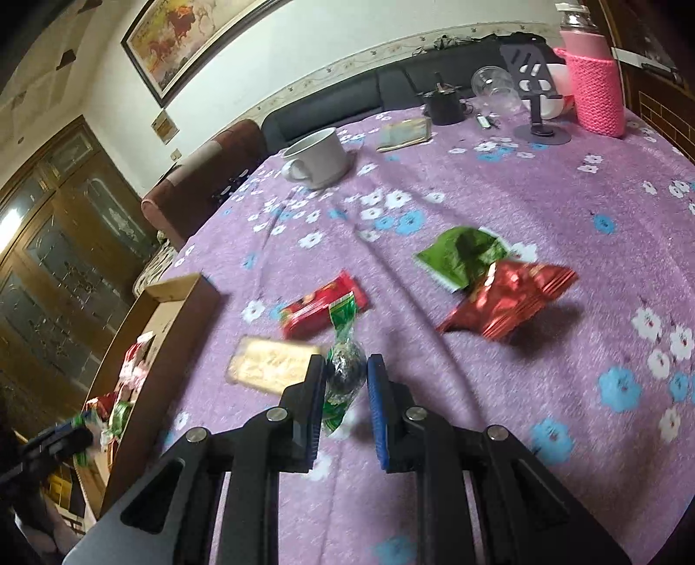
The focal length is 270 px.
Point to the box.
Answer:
[174, 304]

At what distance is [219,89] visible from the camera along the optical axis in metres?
1.379

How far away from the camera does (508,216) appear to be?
171mm

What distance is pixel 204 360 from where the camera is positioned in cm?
21.9

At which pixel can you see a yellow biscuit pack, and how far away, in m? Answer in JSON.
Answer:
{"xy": [269, 365], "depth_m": 0.168}

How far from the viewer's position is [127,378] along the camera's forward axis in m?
0.237

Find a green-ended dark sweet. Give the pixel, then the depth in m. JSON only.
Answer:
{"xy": [345, 370], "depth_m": 0.117}

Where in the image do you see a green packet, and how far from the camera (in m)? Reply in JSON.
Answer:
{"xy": [461, 257], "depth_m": 0.131}

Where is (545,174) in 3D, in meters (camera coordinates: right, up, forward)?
(0.187, 0.111, 0.181)

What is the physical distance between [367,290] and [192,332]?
184mm

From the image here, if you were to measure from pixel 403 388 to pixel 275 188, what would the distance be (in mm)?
437

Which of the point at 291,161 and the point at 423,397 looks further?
the point at 291,161

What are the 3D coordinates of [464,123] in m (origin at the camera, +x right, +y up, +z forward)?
(0.180, 0.257, 0.318)

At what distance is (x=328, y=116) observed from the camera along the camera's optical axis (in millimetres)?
1233

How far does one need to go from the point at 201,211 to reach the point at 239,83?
39.94 inches

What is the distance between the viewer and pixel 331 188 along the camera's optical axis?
12.95 inches

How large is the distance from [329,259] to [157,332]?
272 mm

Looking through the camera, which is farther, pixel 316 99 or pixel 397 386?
pixel 316 99

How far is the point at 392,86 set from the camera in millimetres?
1008

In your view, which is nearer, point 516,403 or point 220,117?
point 516,403

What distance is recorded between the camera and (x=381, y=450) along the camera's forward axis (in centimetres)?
7.1
